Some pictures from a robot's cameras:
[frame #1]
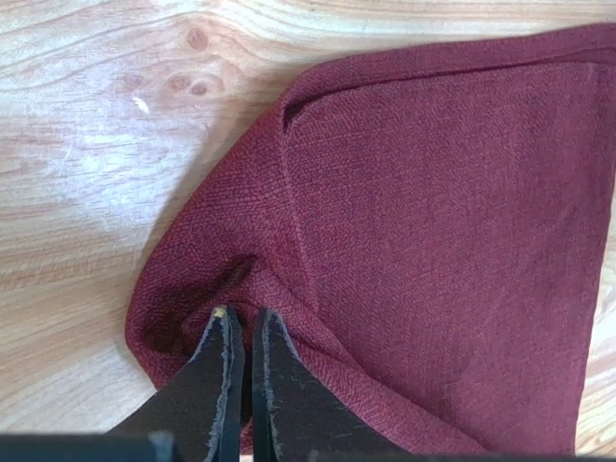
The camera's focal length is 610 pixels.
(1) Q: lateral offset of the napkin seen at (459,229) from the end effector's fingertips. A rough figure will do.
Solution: The left-right offset of the napkin seen at (459,229) with respect to the end effector is 3 inches right.
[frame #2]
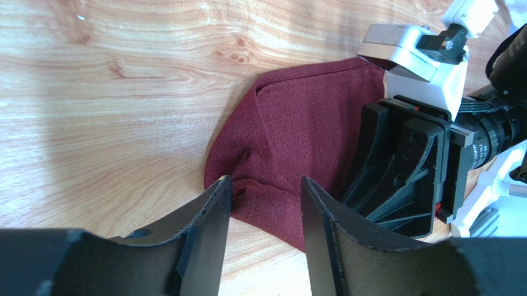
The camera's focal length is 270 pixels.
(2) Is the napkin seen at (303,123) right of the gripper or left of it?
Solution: To reach the napkin seen at (303,123), the hand has to go right.
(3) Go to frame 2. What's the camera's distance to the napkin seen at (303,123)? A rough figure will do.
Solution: The camera depth at the napkin seen at (303,123) is 9 inches.
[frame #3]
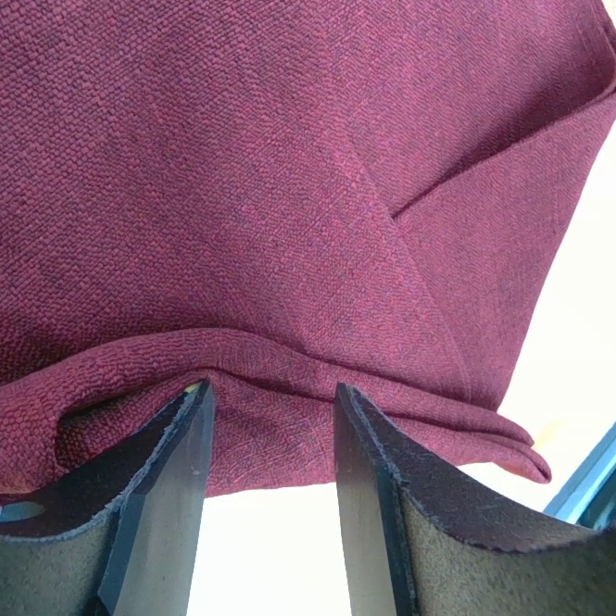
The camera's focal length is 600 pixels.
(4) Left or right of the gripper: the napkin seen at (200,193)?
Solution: The napkin seen at (200,193) is positioned to the gripper's left.
